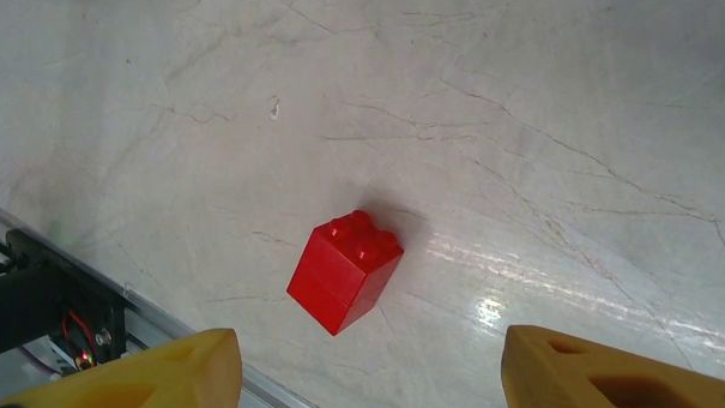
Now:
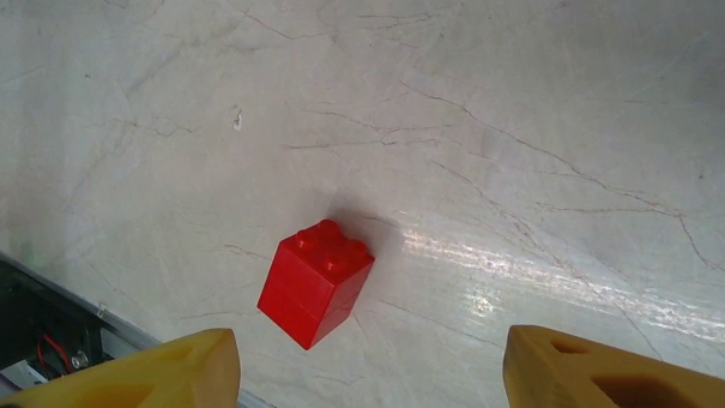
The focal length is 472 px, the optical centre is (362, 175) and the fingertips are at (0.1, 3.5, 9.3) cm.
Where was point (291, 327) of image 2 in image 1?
[320, 312]
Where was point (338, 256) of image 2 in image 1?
[370, 245]
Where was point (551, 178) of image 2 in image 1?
[587, 178]
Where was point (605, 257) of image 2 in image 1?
[637, 259]
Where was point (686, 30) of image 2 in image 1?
out of view
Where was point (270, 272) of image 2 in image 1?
[302, 258]
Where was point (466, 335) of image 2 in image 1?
[492, 330]
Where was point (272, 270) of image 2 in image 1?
[304, 256]
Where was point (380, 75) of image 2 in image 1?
[420, 71]
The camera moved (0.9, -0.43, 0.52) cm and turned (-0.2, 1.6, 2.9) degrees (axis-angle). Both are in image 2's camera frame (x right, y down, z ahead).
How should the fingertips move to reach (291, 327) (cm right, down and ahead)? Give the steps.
Same point in image 1: (320, 312)
Lens distortion: small
Corrected for the turn = (320, 312) rotated by (0.2, -1.6, -2.9) degrees = (314, 313)
Parallax in x = 314 - 291 = 23 px
Pixels from centre = 314 - 362 = -48 px
Depth = (focal length * move right - pixels from centre * move ahead) / parallax = (472 * 0.9 - (-48) * 0.52) / 23 = (424.8 - (-24.96)) / 23 = 449.76 / 23 = 19.6 cm
Right of the camera = (x - centre x) * depth / focal length = (291 - 362) * 19.6 / 472 = -2.9 cm
Down from the camera = (y - centre y) * depth / focal length = (327 - 175) * 19.6 / 472 = 6.3 cm
Offset = (right, down, depth) - fingertips = (-2.9, 6.3, 19.6) - (0.1, 3.5, 9.3) = (-3.0, 2.8, 10.3) cm
Between the fingers? no
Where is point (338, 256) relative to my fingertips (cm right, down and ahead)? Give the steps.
Same point in image 1: (370, 245)
Lens distortion: small
Corrected for the turn = (370, 245) rotated by (0.2, -1.6, -2.9) degrees = (360, 243)
Parallax in x = 360 - 338 = 22 px
Pixels from centre = 360 - 362 = -2 px
Depth = (focal length * move right - pixels from centre * move ahead) / parallax = (472 * 0.9 - (-2) * 0.52) / 22 = (424.8 - (-1.04)) / 22 = 425.84 / 22 = 19.4 cm
Right of the camera = (x - centre x) * depth / focal length = (338 - 362) * 19.4 / 472 = -1.0 cm
Down from the camera = (y - centre y) * depth / focal length = (256 - 175) * 19.4 / 472 = 3.3 cm
Offset = (right, down, depth) - fingertips = (-1.0, 3.3, 19.4) - (0.1, 3.5, 9.3) = (-1.1, -0.2, 10.1) cm
Between the fingers? no
